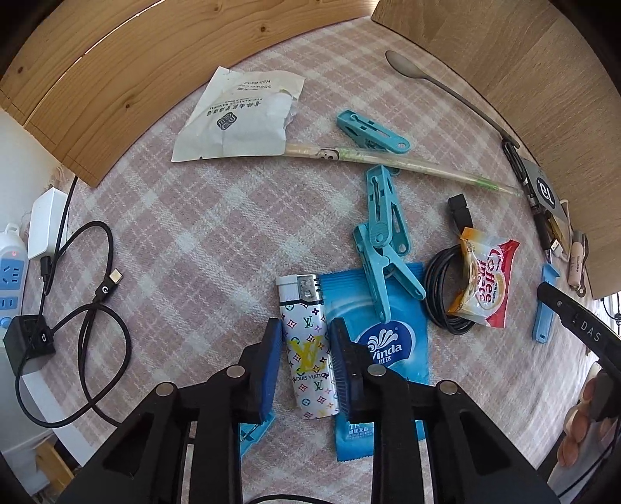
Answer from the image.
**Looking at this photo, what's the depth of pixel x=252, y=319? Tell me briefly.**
Roughly 4.9 inches from the viewpoint.

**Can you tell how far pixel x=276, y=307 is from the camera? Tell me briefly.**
It's about 5.0 inches away.

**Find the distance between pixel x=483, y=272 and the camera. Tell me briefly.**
Depth: 4.6 inches.

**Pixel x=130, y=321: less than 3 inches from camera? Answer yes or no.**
No.

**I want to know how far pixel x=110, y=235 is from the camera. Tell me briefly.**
About 4.6 inches.

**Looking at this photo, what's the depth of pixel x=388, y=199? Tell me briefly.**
Close to 4.8 inches.

